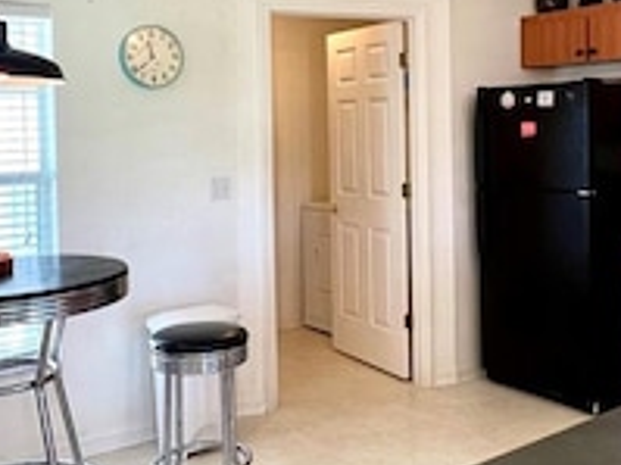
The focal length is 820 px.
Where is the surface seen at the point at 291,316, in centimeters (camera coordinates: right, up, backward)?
(-10, -56, -593)

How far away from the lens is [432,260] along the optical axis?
4.40m

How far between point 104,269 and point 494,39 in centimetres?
268

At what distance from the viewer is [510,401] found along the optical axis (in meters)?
4.18

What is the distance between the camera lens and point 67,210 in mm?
3607

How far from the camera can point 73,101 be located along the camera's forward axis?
11.7ft

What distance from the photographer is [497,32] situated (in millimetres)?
4370

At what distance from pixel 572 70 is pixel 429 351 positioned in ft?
5.79

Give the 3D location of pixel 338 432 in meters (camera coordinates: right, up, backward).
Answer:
(0.15, -0.90, -3.92)

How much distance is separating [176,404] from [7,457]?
902 millimetres

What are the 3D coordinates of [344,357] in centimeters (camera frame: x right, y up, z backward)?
(24, -73, -510)

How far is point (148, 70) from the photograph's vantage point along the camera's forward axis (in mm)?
3709

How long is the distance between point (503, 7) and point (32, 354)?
291 centimetres

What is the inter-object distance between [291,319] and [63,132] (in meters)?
2.74

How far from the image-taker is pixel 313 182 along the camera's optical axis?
5.98 metres

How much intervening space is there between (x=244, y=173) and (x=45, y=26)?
3.68 ft

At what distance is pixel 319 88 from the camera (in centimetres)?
594

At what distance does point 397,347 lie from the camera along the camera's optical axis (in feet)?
15.2
